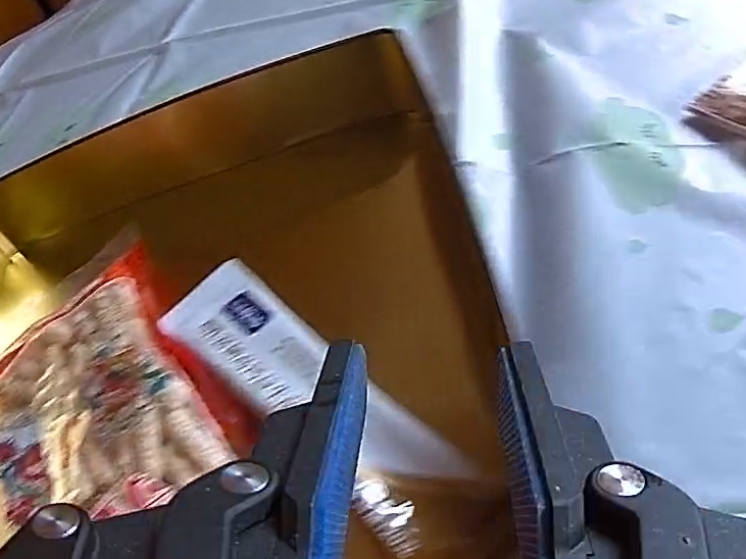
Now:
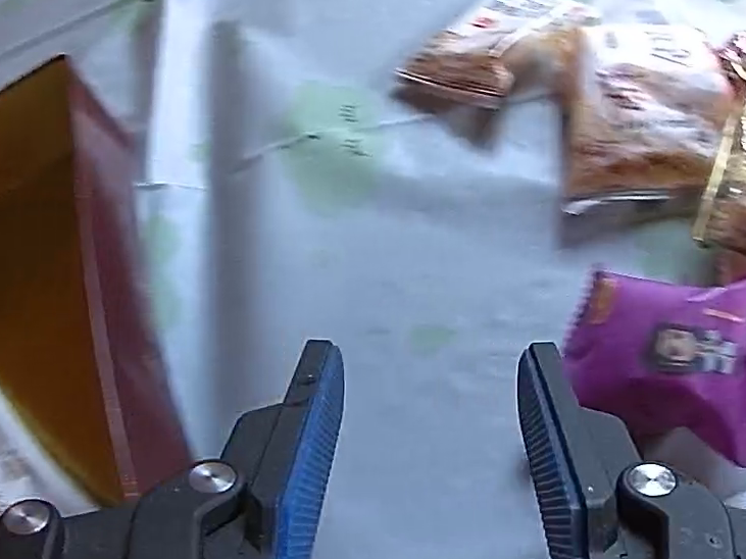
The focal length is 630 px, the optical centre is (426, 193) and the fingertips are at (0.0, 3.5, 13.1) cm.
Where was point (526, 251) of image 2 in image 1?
out of view
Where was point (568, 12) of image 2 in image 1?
out of view
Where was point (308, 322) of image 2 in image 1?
[626, 296]
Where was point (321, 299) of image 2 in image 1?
[636, 278]
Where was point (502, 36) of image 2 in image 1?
out of view
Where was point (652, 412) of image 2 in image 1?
out of view
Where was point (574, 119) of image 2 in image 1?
out of view
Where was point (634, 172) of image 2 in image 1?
out of view
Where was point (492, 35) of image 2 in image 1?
out of view
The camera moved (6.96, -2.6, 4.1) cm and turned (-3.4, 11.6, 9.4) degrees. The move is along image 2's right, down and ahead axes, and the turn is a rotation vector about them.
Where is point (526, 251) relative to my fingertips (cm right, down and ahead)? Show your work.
Same point in image 1: out of view, so can't triangulate
Depth by eye ≈ 20.6 cm
Right of the camera = (x − centre x) × depth ÷ focal length = (526 − 426) × 20.6 ÷ 630 = 3.3 cm
Down from the camera = (y − centre y) × depth ÷ focal length = (251 − 193) × 20.6 ÷ 630 = 1.9 cm
Offset = (right, down, depth) − fingertips = (3.3, 1.9, 20.6) − (0.0, 3.5, 13.1) = (3.3, -1.6, 7.5) cm
Is that point where the fingertips would close? no
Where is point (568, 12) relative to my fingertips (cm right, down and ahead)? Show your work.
Same point in image 1: out of view, so can't triangulate
Depth by eye ≈ 26.4 cm
Right of the camera ≈ 6.3 cm
Down from the camera ≈ -8.0 cm
Offset = (right, down, depth) − fingertips = (6.3, -8.0, 26.4) − (0.0, 3.5, 13.1) = (6.3, -11.5, 13.3) cm
Is that point where the fingertips would close? no
